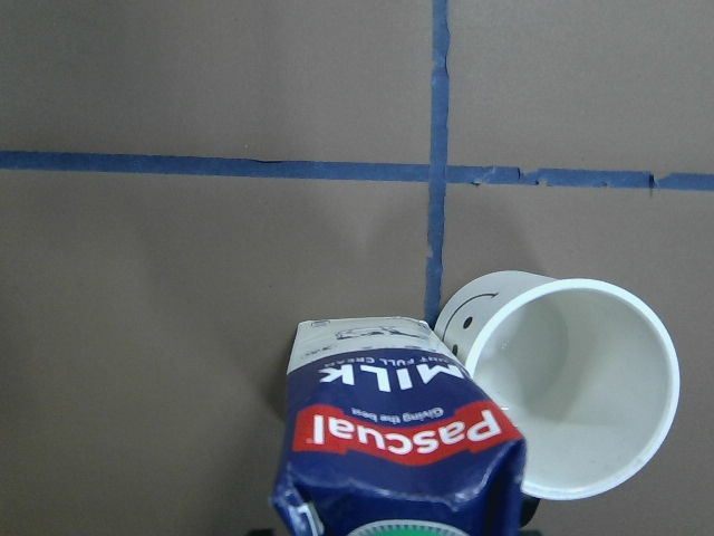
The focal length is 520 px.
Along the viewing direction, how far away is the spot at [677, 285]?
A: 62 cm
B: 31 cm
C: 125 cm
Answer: B: 31 cm
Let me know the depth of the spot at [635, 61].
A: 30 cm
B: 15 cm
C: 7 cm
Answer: A: 30 cm
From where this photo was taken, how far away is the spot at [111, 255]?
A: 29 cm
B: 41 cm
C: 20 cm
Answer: A: 29 cm
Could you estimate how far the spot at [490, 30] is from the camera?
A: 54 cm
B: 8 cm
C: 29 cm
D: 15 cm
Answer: C: 29 cm
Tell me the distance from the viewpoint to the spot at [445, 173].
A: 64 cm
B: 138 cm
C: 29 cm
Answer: C: 29 cm
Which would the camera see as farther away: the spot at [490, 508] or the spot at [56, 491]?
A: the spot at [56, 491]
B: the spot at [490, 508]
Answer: A: the spot at [56, 491]
